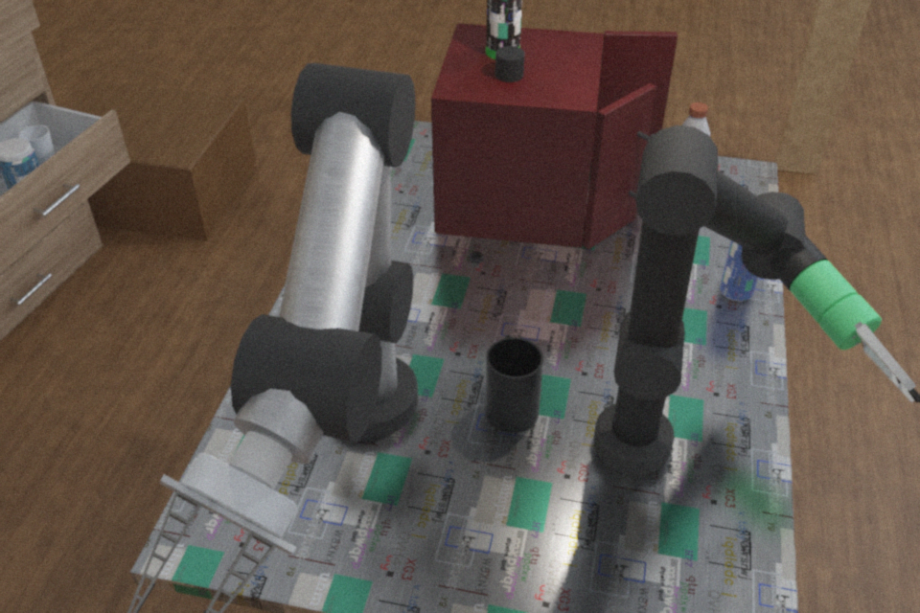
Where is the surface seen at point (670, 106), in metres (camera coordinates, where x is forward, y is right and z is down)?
(3.101, 0.693, -0.659)

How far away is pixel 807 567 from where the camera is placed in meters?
1.840

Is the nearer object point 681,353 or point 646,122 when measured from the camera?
point 681,353

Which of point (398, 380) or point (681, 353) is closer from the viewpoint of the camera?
point (681, 353)

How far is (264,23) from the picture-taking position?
139.58 inches

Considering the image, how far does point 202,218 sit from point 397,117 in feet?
5.397

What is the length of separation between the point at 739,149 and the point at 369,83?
215.6 cm

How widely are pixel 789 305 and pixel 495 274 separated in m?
1.174

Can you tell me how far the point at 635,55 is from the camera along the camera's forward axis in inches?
62.76

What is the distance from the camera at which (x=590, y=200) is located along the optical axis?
1498 millimetres

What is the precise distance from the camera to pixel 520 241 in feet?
5.176

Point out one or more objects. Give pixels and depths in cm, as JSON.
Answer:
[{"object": "mug", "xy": [513, 394], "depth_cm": 122.2}]

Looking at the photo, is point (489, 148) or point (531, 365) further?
point (489, 148)

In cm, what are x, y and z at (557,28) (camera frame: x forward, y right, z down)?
(351.2, 36.3, -103.9)

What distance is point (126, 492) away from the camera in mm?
1973

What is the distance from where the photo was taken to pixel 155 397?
7.116 feet

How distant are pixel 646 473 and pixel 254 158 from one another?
1.932 meters

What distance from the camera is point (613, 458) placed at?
1213 mm
